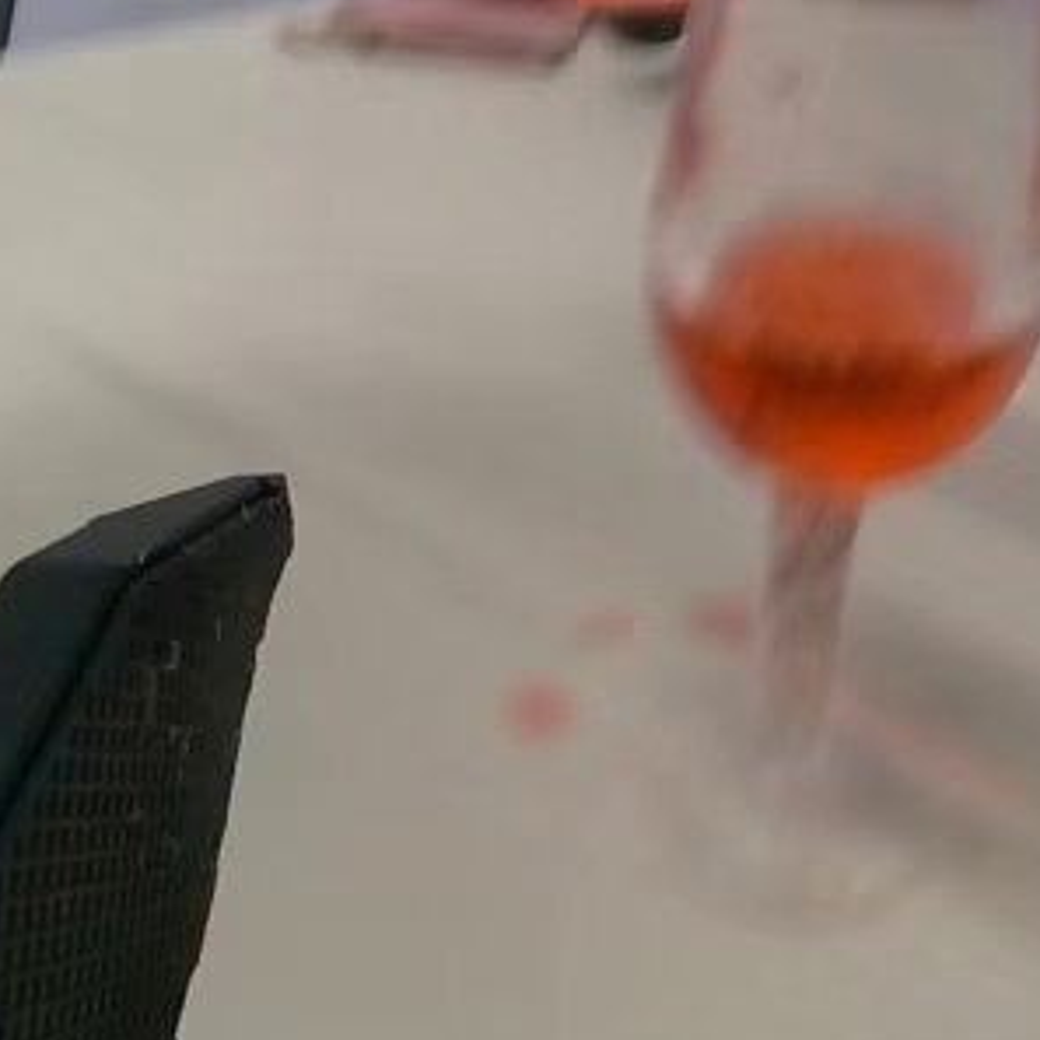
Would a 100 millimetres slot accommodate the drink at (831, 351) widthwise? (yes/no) Yes.
